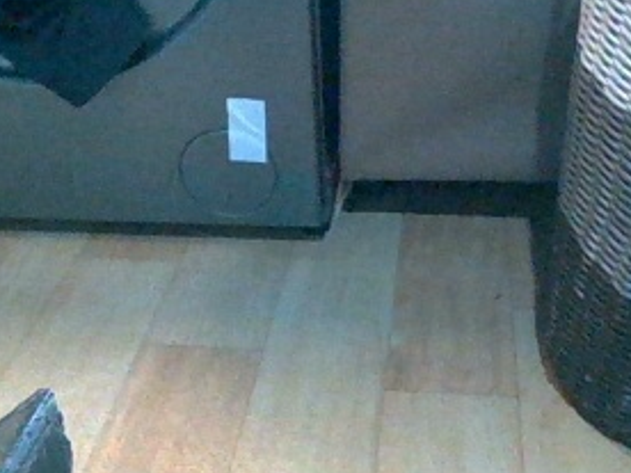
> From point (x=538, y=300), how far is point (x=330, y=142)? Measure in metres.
0.298 m
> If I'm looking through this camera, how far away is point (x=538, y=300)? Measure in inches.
38.9 in
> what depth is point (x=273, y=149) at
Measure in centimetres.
99.7 cm
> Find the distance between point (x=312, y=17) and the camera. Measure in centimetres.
91.0 cm
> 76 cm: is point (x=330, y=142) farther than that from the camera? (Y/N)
Y
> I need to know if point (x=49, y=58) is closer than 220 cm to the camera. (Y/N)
Y
